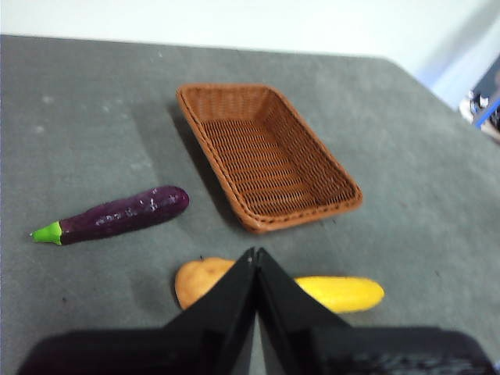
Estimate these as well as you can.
Which side should I shove the eggplant from, right or left, so it slides out of the frame across the more distant side edge? Answer: left
A box must be placed so both the potato and the eggplant are to its right in the image. Which one should it sit just beside, the eggplant or the potato? Answer: the eggplant
